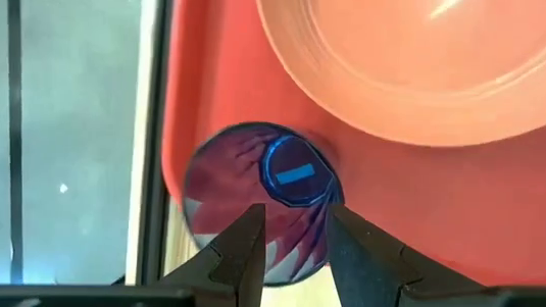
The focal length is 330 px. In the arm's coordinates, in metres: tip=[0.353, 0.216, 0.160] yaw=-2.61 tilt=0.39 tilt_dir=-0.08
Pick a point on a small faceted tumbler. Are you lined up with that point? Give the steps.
Small faceted tumbler: at (245, 169)
Going straight down, the gripper lands at: (350, 160)
Error right in the picture ≈ -0.051 m
Error up in the picture ≈ 0.003 m
Picture right, in the arm's axes = (cos(yaw), sin(yaw)) = (cos(-2.61), sin(-2.61)) = (-0.862, -0.507)
Picture up, in the arm's axes = (-sin(yaw), cos(yaw)) = (0.507, -0.862)
Move = error right × picture right + error up × picture up = -0.051 × (-0.862, -0.507) + 0.003 × (0.507, -0.862) = (0.045, 0.023) m
Target = tip + move = (0.353, 0.216) + (0.045, 0.023) = (0.398, 0.239) m
Length of the move = √(0.045² + 0.023²) = 0.051 m
Lined up (within 0.02 m)? 0.051 ≥ 0.02, so no
